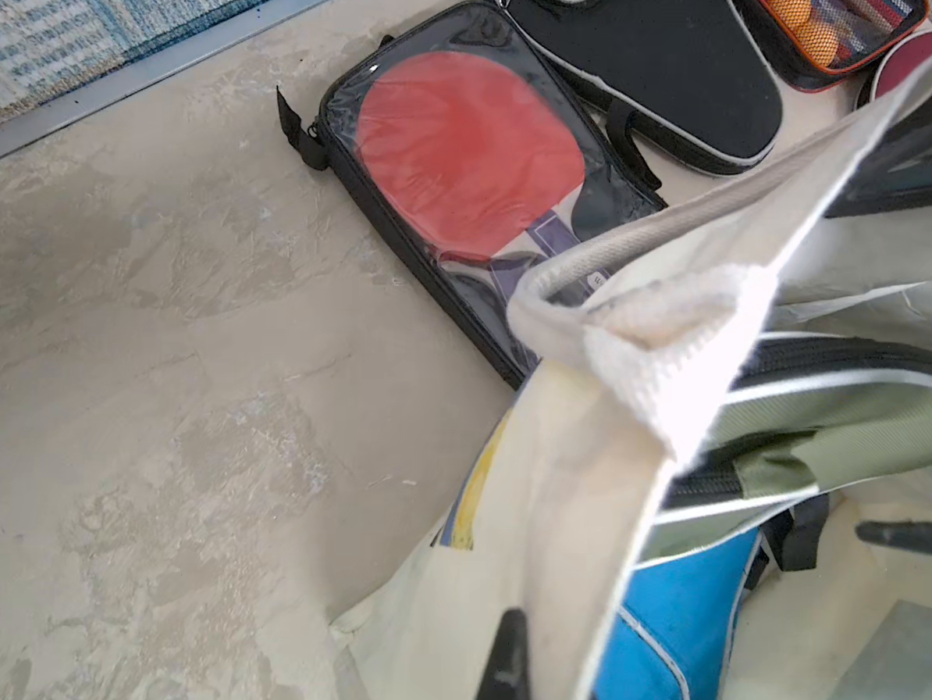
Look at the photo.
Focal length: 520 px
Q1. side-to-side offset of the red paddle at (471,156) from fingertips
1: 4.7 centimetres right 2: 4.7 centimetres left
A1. 2

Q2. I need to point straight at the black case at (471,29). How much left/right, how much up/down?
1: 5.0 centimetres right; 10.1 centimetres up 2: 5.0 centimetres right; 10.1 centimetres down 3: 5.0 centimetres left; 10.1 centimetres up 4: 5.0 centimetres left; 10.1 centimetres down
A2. 3

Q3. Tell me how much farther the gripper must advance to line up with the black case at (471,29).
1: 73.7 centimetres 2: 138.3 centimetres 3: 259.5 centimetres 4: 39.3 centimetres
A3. 4

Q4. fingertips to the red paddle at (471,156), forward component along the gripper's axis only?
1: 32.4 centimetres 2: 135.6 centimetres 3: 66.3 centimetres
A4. 1

